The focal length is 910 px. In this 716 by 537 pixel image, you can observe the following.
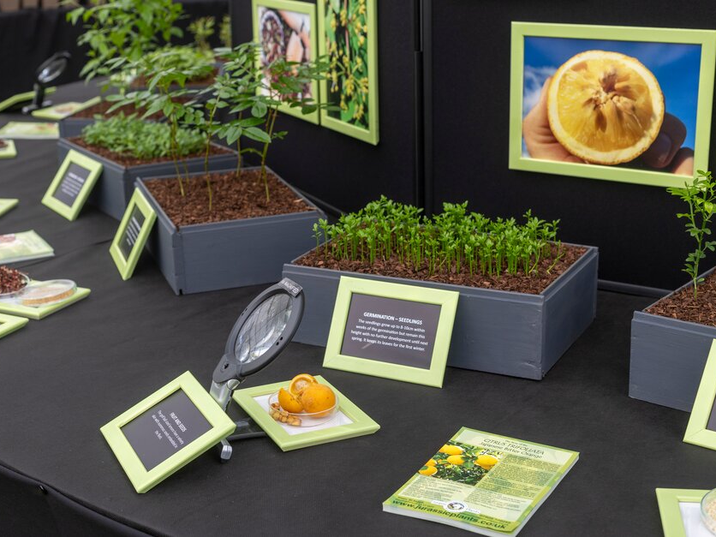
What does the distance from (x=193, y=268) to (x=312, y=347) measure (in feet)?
1.76

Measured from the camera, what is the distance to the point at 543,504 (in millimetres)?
1630

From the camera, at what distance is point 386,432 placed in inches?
74.6

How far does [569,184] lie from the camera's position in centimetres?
263

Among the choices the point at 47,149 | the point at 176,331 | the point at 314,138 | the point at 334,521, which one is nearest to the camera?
the point at 334,521

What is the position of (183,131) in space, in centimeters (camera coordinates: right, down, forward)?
(-66, -52, 344)

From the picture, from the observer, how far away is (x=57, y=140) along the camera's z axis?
430 cm

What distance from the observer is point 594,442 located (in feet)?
6.05

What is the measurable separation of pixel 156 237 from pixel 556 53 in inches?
52.1

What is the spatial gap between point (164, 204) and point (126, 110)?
1598 millimetres

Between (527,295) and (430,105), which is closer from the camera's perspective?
(527,295)

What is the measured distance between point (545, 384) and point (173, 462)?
0.87 metres

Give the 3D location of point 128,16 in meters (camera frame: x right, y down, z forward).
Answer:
(-1.02, -1.12, 4.02)

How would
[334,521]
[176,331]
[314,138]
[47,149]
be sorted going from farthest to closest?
[47,149], [314,138], [176,331], [334,521]

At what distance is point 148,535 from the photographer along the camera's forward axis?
5.26ft

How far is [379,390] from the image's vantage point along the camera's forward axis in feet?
6.76

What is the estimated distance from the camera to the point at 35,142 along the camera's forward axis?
437cm

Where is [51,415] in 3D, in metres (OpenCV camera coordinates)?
(-0.68, 0.33, 2.00)

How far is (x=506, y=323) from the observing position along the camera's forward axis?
81.8 inches

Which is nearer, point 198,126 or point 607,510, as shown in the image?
point 607,510

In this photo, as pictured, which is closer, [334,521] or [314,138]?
[334,521]

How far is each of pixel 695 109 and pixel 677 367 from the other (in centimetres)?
76

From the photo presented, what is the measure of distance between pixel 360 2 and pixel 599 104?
902mm
